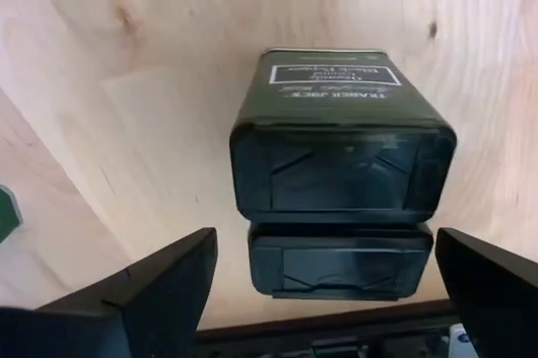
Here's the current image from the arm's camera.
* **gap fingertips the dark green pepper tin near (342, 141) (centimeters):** 4.1
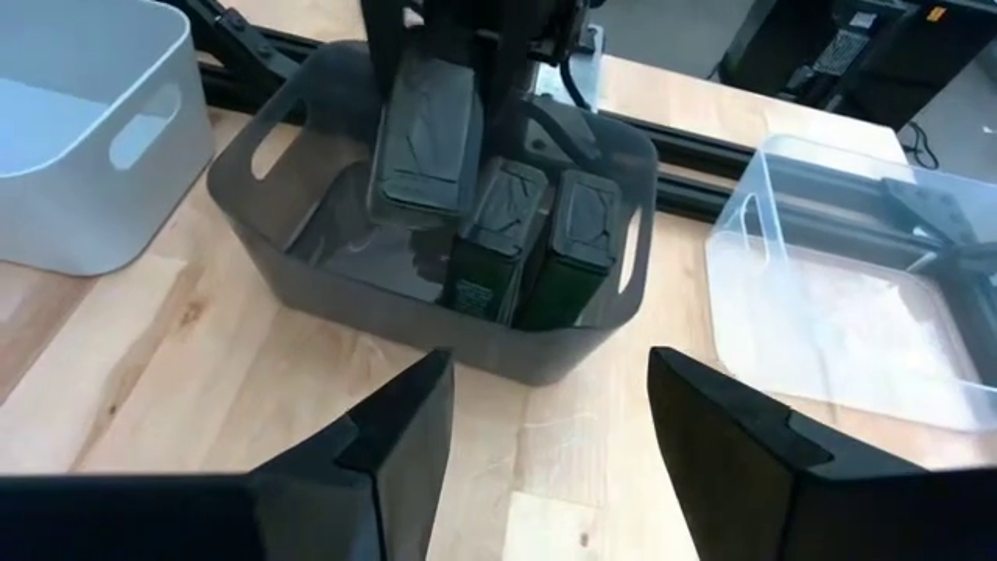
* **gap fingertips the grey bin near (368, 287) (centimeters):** 13.8
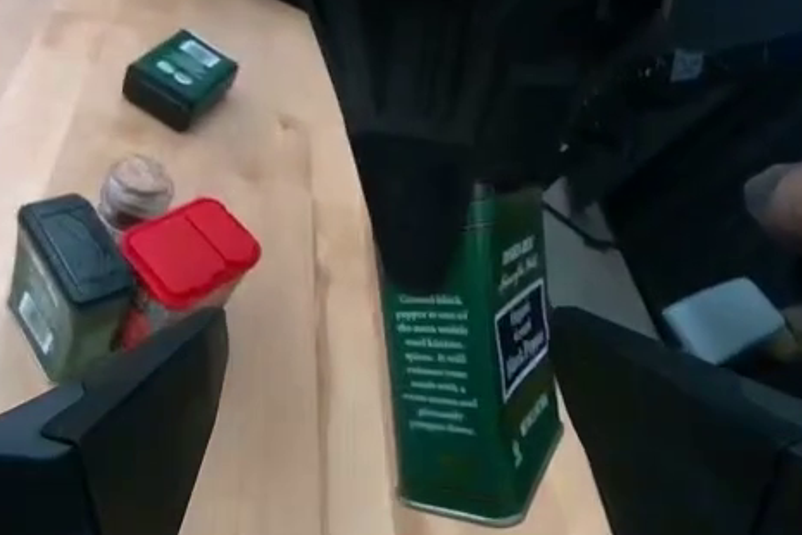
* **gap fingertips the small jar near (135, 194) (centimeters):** 24.2
